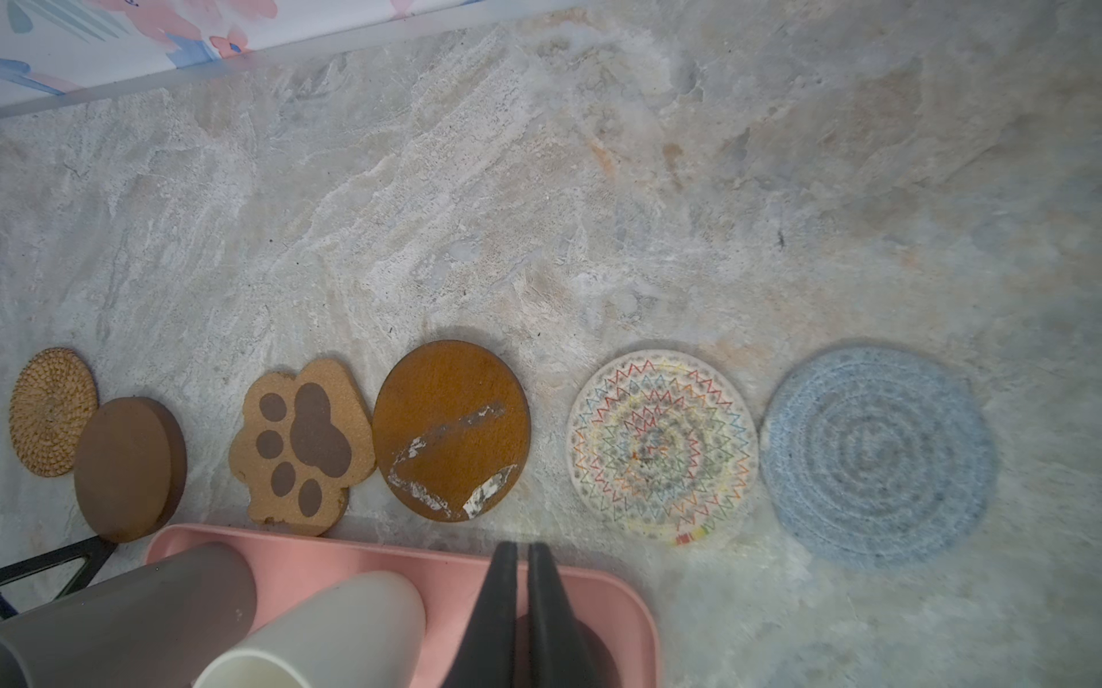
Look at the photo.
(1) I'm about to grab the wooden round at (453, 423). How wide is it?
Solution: 11.0 cm
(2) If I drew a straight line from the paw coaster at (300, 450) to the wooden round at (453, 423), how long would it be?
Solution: 12.5 cm
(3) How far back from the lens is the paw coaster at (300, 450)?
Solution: 28.7 cm
